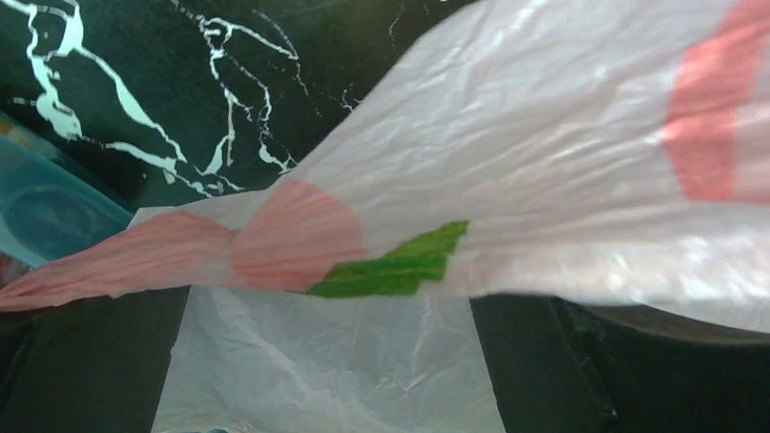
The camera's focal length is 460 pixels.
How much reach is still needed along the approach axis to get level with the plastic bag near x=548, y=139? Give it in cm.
5.1 centimetres
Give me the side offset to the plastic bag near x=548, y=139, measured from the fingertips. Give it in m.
0.091 metres right
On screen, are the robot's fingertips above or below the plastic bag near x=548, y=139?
below
